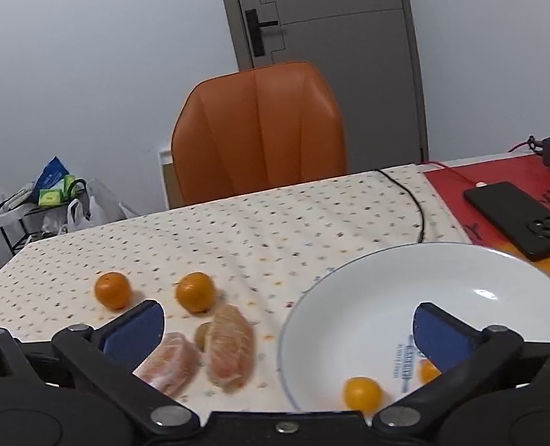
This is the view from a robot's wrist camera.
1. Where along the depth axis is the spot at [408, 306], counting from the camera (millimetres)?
302 millimetres
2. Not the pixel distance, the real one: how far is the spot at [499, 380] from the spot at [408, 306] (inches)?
9.6 inches
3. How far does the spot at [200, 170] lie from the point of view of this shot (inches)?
42.1 inches
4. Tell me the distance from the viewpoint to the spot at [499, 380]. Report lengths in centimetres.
6.9 centimetres
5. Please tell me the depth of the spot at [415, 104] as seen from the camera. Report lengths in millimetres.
1870 millimetres
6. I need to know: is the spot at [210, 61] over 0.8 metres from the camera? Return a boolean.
true
